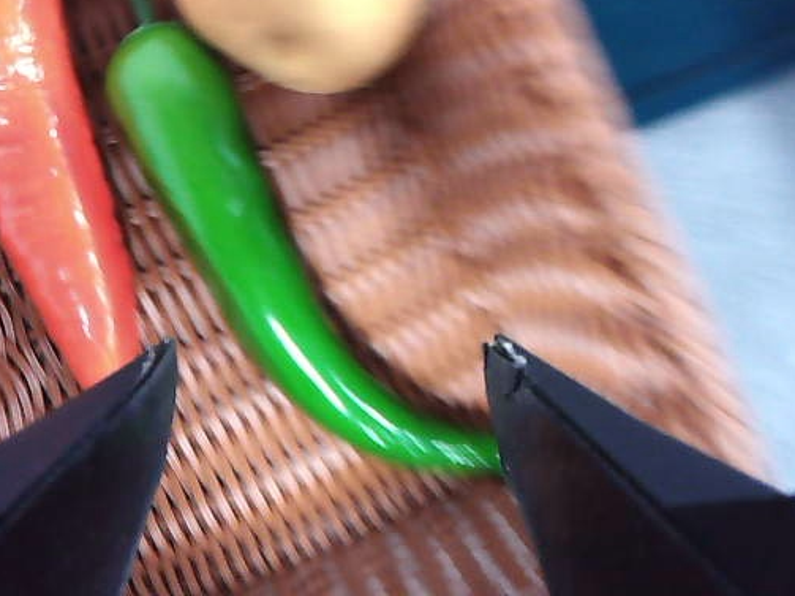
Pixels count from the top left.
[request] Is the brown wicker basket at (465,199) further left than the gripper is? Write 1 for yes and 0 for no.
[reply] 0
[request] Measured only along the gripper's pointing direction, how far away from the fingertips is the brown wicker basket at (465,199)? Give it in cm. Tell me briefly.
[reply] Something like 8.5 cm.
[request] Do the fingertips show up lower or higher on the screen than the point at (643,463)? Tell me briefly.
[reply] In the photo, the fingertips appear higher than the point at (643,463).
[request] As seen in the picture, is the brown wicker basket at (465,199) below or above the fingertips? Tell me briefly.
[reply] The brown wicker basket at (465,199) appears above the fingertips in the picture.
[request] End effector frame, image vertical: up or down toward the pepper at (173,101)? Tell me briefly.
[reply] Up.
